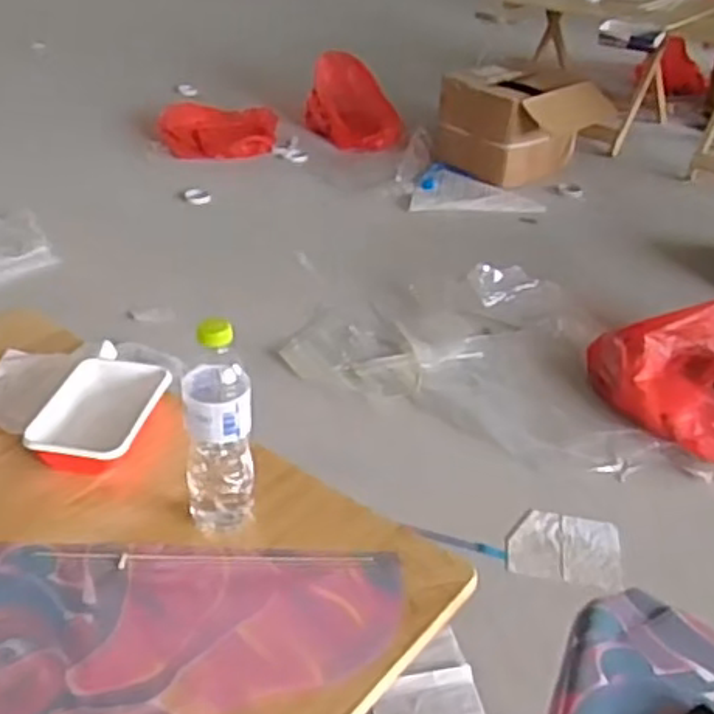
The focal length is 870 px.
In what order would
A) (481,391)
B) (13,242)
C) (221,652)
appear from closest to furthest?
(221,652) < (481,391) < (13,242)

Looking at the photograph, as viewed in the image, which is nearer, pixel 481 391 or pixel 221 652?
pixel 221 652

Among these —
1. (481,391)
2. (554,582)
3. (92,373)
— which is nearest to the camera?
(92,373)

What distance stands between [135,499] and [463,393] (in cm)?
118.3

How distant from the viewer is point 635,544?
172.5 centimetres

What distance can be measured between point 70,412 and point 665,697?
0.715 meters

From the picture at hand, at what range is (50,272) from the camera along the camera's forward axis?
2.452 meters

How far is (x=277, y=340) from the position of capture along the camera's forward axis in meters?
2.215

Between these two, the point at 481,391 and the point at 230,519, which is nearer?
the point at 230,519

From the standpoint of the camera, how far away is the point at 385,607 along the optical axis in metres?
0.849

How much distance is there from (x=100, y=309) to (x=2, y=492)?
1.401m

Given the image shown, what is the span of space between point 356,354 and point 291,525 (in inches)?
46.74

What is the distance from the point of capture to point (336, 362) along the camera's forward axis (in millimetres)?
2107

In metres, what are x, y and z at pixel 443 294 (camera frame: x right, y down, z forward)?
(0.232, -0.169, 2.324)

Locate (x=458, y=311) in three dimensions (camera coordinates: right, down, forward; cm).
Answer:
(27.0, -12.2, 229.5)

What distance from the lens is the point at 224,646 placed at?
0.791 m

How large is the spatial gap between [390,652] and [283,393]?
1343 mm

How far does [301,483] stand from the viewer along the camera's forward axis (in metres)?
0.991

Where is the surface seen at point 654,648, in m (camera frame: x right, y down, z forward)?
(0.319, 0.312, 0.936)

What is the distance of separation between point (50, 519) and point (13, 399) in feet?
0.672

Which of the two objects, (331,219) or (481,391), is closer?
(481,391)

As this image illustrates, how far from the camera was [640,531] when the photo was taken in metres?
1.730

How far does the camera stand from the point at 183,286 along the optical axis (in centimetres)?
248.3
